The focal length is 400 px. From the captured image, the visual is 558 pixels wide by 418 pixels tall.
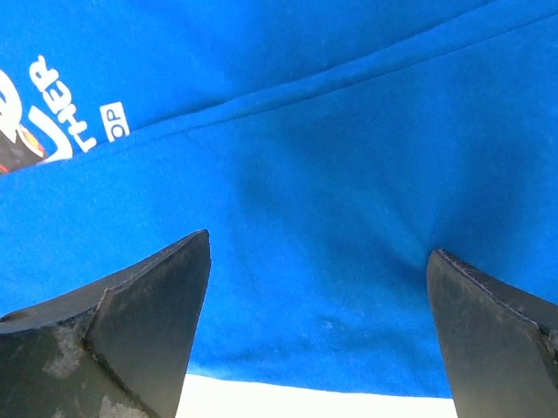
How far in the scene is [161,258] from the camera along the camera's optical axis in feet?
0.403

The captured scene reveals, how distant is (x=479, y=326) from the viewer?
0.308ft

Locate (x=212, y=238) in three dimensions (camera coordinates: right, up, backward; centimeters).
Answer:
(-2.9, -1.3, -18.1)

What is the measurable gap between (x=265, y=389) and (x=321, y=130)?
141 millimetres

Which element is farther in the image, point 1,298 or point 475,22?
point 1,298

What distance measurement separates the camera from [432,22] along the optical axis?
115 millimetres

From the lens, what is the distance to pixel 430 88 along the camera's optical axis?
0.398 ft

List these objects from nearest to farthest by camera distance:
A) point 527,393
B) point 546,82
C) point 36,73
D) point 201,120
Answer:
point 527,393 → point 546,82 → point 201,120 → point 36,73

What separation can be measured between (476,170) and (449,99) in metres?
0.025

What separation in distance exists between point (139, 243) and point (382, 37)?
145 mm

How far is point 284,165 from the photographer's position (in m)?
0.152

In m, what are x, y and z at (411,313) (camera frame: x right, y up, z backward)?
(0.053, -0.042, -0.154)

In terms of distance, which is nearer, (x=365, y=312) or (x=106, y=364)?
(x=106, y=364)

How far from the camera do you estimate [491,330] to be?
0.287ft

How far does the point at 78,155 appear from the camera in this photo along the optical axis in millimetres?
195

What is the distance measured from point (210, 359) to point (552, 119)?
0.618 ft

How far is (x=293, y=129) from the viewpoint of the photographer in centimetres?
14.5

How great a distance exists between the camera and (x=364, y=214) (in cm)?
14.6

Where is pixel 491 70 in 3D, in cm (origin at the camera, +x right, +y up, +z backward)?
(6.4, 4.2, -11.2)

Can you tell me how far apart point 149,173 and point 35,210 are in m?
0.083

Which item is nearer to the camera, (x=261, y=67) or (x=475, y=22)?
(x=475, y=22)

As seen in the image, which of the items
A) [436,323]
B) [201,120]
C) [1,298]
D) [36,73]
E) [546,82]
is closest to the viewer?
[546,82]

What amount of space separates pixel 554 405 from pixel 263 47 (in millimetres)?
131
